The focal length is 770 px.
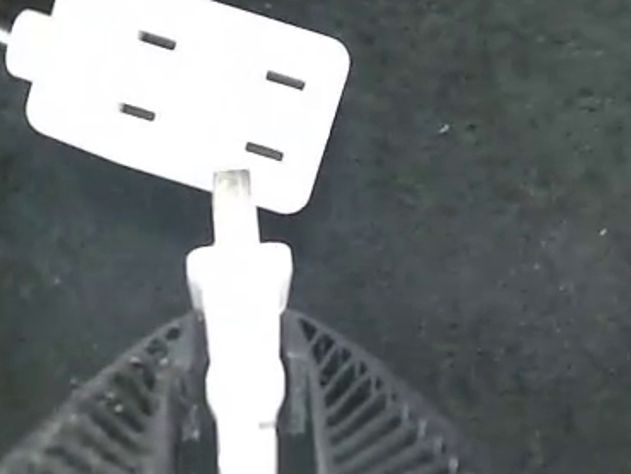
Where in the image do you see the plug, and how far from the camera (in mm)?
(238, 290), 121 mm

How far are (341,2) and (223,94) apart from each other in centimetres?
3.1

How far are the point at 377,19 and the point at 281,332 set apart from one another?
6.0 cm

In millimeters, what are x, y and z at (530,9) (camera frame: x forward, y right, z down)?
(143, 39, -41)

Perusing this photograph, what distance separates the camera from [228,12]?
12.7 centimetres

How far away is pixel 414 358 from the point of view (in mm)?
150

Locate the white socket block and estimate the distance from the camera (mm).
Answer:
[185, 94], 128 mm

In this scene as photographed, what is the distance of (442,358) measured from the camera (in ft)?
0.492

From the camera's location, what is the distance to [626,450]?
0.154m

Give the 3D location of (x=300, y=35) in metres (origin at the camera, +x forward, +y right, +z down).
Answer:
(0.127, -0.003, -0.033)

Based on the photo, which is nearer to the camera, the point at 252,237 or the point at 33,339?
the point at 252,237

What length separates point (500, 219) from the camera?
0.483 feet

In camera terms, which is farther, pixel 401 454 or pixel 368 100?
pixel 368 100

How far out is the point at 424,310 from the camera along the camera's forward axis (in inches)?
5.86

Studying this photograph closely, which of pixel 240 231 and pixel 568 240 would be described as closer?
pixel 240 231

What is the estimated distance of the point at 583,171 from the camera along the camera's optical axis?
0.482 ft

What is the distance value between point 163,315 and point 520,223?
70 millimetres

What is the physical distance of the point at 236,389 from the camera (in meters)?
0.116

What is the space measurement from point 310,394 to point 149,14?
0.218 feet
